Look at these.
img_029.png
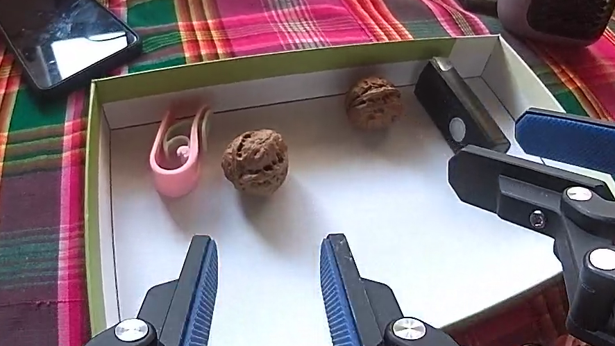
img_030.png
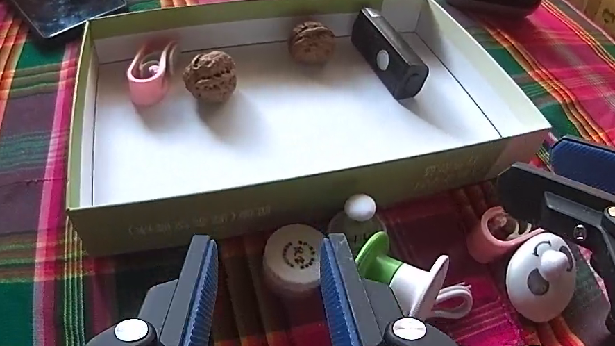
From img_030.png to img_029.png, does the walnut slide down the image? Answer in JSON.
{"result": "yes"}
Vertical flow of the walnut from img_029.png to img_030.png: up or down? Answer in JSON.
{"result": "up"}
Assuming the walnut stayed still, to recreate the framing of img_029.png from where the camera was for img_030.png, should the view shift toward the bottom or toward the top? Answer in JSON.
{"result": "toward the top"}
